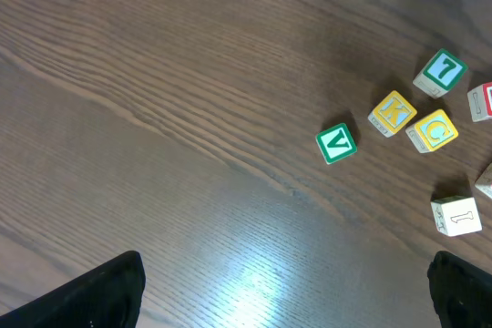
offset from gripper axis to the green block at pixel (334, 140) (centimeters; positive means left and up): [-4.9, -3.1]
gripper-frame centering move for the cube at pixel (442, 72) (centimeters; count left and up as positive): [-14.6, 2.9]
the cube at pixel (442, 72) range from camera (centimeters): 26.9
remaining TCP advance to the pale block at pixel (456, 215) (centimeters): 14.7
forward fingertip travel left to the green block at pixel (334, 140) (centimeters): 19.1
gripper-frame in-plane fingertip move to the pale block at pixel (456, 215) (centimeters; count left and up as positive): [-15.6, -8.5]
